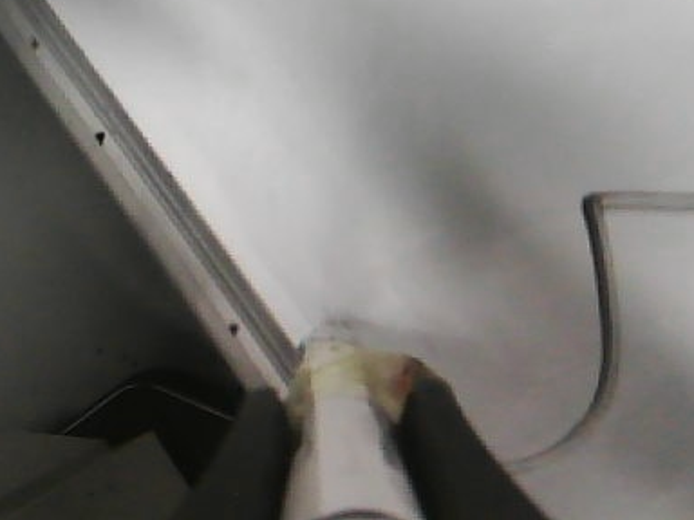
**What distance separates the marker barrel located at (340,488) from the spot at pixel (172,74)? [cm] No need to be exact.**
About 15 cm.

**How far away does the marker barrel located at (340,488) sit from the point where this was shot? [cm] No need to be exact.**
Maybe 8 cm.

**How far off is the spot at pixel (282,482) from whoever took this picture? [cm] No need to be exact.**
Its depth is about 9 cm.

**depth check: the spot at pixel (118,116) beyond the spot at pixel (581,392)? True or false?**
true

